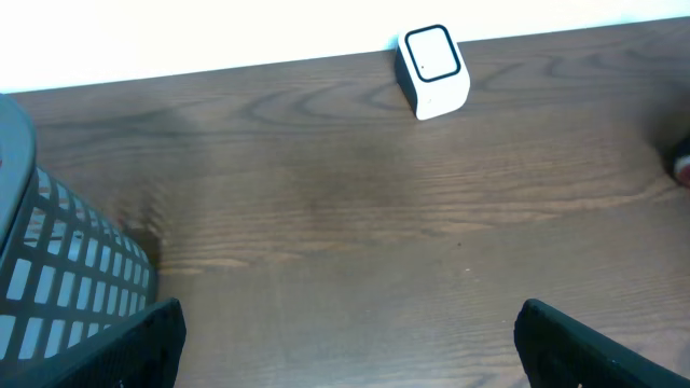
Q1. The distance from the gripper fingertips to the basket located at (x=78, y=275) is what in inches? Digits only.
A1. 11.7

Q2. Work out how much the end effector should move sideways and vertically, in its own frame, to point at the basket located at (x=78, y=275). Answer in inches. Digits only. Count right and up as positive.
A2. (-8.8, -4.5)

